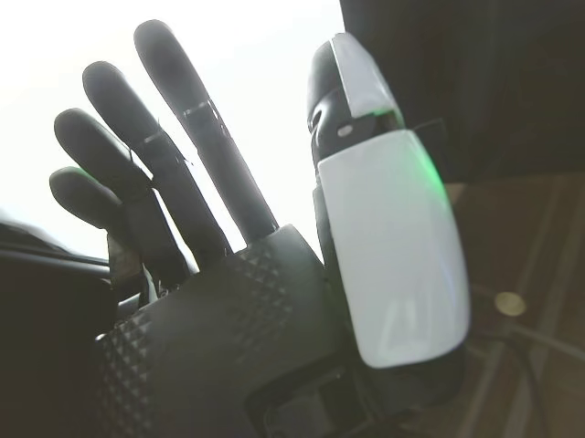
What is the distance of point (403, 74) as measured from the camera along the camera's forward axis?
0.609 meters

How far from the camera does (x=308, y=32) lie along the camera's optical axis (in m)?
0.459

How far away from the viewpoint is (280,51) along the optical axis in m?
0.440

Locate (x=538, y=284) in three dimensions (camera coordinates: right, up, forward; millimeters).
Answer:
(1509, -251, 1895)

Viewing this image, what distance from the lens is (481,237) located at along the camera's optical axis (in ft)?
7.420

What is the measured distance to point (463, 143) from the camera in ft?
2.700

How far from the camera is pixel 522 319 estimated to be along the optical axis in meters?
1.871

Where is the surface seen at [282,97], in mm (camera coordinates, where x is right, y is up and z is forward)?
(-34, 234, 474)

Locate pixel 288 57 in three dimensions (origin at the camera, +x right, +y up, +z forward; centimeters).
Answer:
(-2.5, 28.7, 45.3)

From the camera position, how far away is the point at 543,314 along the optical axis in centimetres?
181.0

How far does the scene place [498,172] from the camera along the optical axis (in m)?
0.915

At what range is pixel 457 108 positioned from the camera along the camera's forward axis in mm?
719
